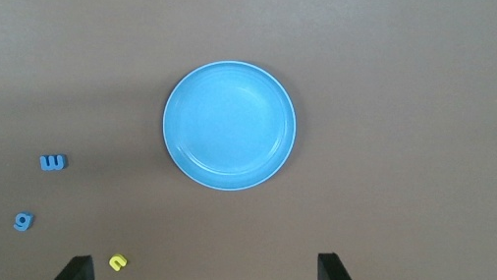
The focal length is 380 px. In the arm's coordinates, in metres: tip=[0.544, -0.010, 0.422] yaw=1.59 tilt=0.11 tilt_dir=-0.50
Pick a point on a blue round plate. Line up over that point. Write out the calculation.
Blue round plate: pixel (228, 125)
Where the gripper would land: (237, 102)
Offset right in the picture ≈ -0.014 m
Offset up in the picture ≈ -0.035 m
Picture right, in the arm's axes = (cos(yaw), sin(yaw)) = (cos(1.59), sin(1.59)) = (-0.019, 1.000)
Picture up, in the arm's axes = (-sin(yaw), cos(yaw)) = (-1.000, -0.019)
Move = offset right × picture right + offset up × picture up = -0.014 × (-0.019, 1.000) + (-0.035) × (-1.000, -0.019) = (0.035, -0.013) m
New position = tip + move = (0.544, -0.010) + (0.035, -0.013) = (0.579, -0.023) m
Distance to move = √(0.035² + (-0.013)²) = 0.037 m
Lined up to begin with (within 0.02 m)? 0.037 ≥ 0.02, so no
